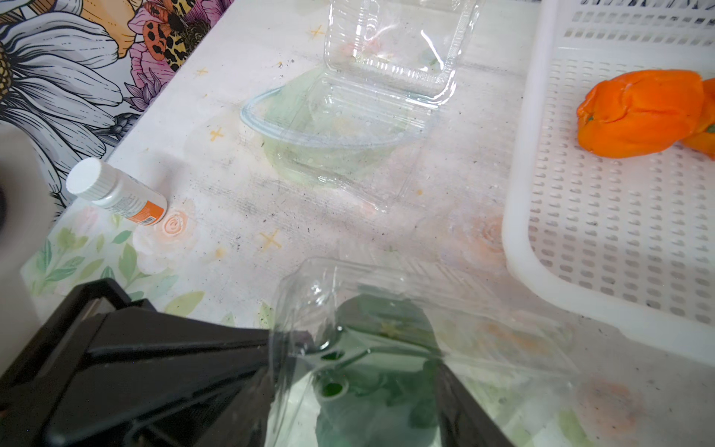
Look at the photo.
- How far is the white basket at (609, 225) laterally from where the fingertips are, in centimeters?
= right by 23.7
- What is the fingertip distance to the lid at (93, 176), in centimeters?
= 31.6
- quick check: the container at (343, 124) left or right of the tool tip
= left
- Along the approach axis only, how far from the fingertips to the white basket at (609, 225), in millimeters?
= 149
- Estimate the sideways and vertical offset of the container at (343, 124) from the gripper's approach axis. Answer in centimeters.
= left by 1.2 and up by 6.0
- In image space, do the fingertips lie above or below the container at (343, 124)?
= below
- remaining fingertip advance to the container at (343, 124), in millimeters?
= 283
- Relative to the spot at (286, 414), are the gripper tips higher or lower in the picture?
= higher
